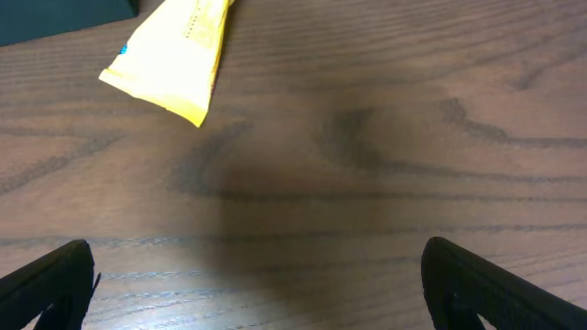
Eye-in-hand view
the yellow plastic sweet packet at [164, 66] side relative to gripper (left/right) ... left
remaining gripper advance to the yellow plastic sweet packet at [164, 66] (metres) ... 0.131
